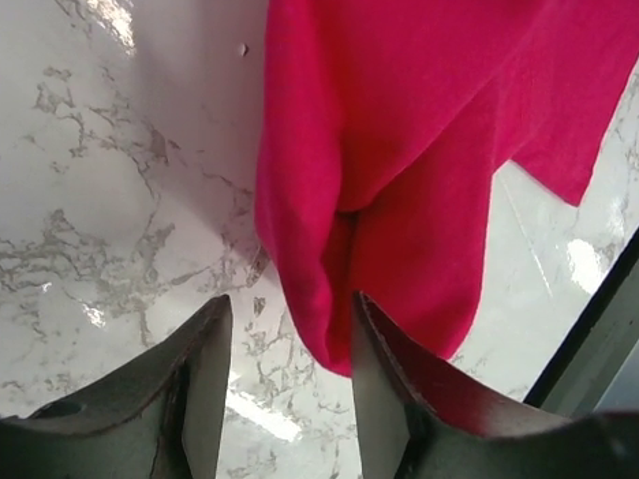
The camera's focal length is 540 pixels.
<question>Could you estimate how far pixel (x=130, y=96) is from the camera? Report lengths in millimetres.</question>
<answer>145 millimetres</answer>
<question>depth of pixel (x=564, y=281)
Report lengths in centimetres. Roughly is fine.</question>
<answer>39 centimetres</answer>
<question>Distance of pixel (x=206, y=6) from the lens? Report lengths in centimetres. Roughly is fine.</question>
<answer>15 centimetres</answer>
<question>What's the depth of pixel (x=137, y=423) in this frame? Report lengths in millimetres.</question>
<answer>64 millimetres</answer>
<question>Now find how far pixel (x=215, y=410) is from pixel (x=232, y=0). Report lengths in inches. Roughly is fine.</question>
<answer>5 inches</answer>
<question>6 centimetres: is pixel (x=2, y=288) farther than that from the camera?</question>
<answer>yes</answer>
